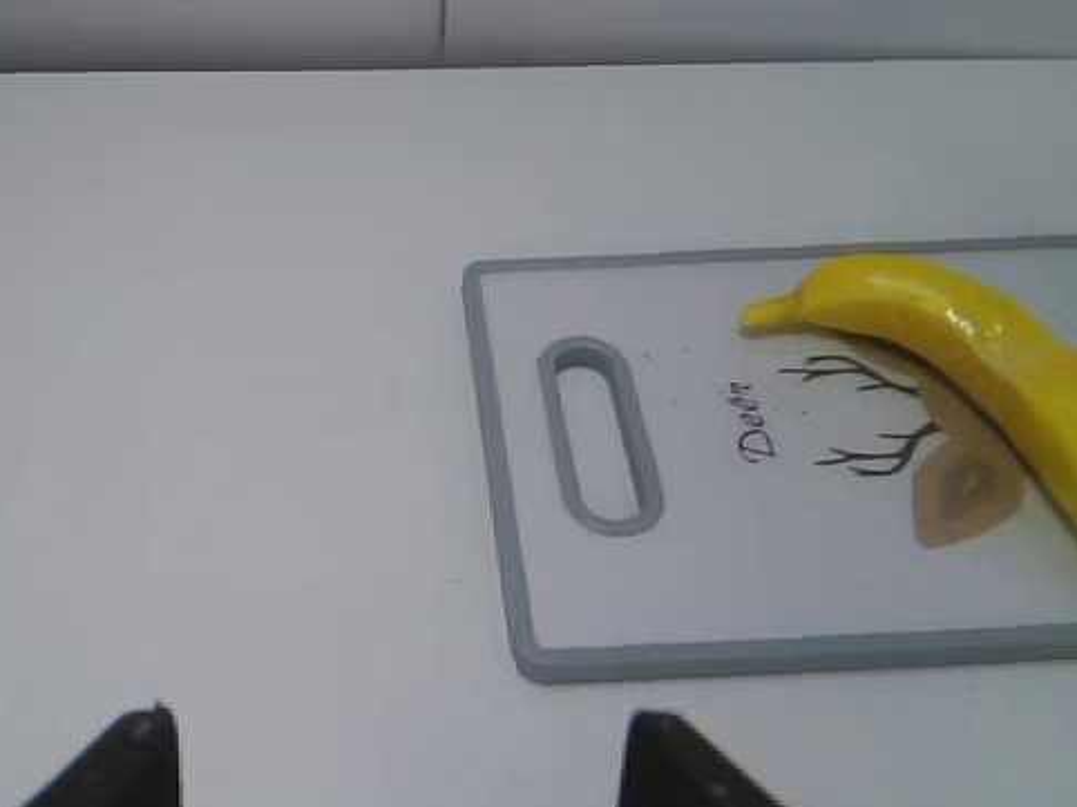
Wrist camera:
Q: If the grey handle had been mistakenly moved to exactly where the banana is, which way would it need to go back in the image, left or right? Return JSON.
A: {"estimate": "left"}
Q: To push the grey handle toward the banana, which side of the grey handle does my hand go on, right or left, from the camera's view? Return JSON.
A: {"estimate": "left"}
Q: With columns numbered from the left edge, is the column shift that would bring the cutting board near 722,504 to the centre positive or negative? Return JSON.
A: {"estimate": "negative"}
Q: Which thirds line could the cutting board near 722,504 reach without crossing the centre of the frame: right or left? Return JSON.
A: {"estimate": "right"}
